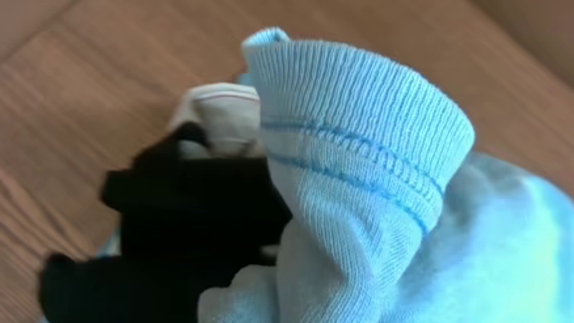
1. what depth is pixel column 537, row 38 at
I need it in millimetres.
383
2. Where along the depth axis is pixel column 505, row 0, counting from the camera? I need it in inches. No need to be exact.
15
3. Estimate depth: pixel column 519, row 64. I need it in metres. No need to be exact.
0.39
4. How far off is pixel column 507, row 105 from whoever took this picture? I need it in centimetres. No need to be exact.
38
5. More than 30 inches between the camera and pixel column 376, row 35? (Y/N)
N
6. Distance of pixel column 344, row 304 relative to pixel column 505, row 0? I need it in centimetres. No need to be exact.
40
